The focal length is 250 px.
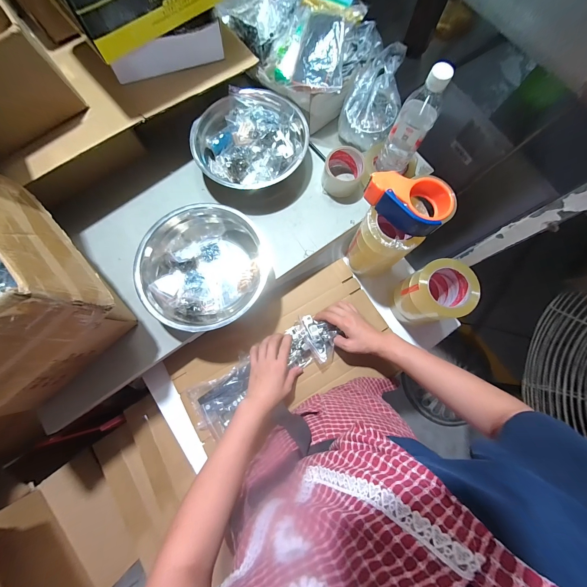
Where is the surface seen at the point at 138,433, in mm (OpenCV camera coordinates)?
(-375, 339, 599)

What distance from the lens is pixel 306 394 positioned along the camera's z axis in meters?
0.563

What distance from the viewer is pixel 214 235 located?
54.0 cm

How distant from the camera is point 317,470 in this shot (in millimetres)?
267

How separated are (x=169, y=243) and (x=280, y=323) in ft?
1.005

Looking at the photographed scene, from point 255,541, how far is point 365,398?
0.288m

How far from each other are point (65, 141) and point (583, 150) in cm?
93.3

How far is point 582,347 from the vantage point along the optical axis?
501 millimetres

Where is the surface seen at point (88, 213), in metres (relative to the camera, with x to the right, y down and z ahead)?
(-0.463, -0.181, 0.558)

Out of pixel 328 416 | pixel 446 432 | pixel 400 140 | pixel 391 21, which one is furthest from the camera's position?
pixel 446 432

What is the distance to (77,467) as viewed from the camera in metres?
0.632

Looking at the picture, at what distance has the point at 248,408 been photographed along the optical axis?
1.470 ft

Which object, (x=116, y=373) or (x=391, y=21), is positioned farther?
(x=391, y=21)

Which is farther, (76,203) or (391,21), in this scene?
(391,21)

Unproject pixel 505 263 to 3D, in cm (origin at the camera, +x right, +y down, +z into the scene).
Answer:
(104.9, -14.9, 122.1)

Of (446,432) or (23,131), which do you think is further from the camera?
(446,432)

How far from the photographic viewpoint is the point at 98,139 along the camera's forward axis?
0.464 m

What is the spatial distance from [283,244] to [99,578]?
891 mm

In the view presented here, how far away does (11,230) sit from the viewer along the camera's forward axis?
0.311m

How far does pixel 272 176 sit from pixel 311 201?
103 mm

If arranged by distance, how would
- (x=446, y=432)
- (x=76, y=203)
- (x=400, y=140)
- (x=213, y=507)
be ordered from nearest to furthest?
(x=213, y=507) < (x=400, y=140) < (x=76, y=203) < (x=446, y=432)

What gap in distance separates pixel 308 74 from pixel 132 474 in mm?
978

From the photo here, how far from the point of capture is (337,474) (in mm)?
245
